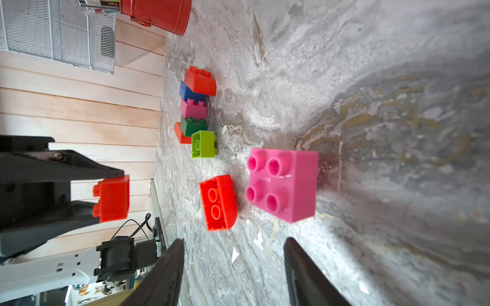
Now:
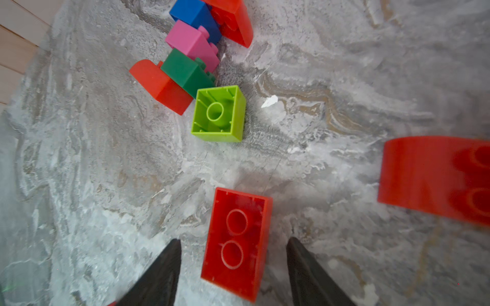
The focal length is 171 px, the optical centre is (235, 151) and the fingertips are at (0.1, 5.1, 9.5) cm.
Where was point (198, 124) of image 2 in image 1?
[193, 153]
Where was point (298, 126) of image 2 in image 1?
[233, 143]
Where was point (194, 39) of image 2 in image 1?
[185, 108]
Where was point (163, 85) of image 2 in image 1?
[181, 135]
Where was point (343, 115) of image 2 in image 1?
[248, 132]
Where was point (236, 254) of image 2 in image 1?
[217, 211]
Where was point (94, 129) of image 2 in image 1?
[178, 156]
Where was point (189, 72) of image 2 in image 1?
[185, 128]
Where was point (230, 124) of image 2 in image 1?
[199, 151]
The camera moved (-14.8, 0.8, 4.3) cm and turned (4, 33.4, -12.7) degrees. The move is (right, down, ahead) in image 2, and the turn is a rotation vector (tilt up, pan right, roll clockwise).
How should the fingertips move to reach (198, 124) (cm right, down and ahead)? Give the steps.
Same point in image 1: (193, 153)
Lens distortion: small
With the camera's turn undone = (193, 153) rotated by (-4, -33.4, 12.7) degrees = (51, 141)
Disparity in x = 51 - 198 = -147 px
Pixels from centre = 51 - 235 = -184 px
Depth = (focal length * move right - pixels from centre * move ahead) / disparity = (171 * (-14.8) - (-184) * 4.3) / (-147) = (-2530.8 - (-791.2)) / (-147) = -1739.6 / (-147) = 11.8 cm
Right of the camera ~ -2.6 cm
Down from the camera ~ -1.7 cm
Offset = (right, down, depth) - fingertips = (-2.6, -1.7, 11.8) - (0.1, 5.1, 9.5) = (-2.7, -6.8, 2.3) cm
If I closed now, would that point be between the fingertips? no
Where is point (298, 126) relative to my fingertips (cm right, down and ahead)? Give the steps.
Same point in image 1: (233, 143)
Lens distortion: small
With the camera's turn undone = (233, 143) rotated by (-4, -33.4, 12.7) degrees = (121, 142)
Disparity in x = 121 - 298 = -177 px
Pixels from centre = 121 - 235 = -114 px
Depth = (focal length * move right - pixels from centre * move ahead) / disparity = (171 * (-14.8) - (-114) * 4.3) / (-177) = (-2530.8 - (-490.2)) / (-177) = -2040.6 / (-177) = 11.5 cm
Right of the camera = (x - centre x) * depth / focal length = (298 - 235) * 11.5 / 171 = 4.2 cm
Down from the camera = (y - centre y) * depth / focal length = (126 - 151) * 11.5 / 171 = -1.7 cm
Offset = (right, down, depth) - fingertips = (4.2, -1.7, 11.5) - (0.1, 5.1, 9.5) = (4.1, -6.8, 2.0) cm
If I closed now, would that point be between the fingertips? no
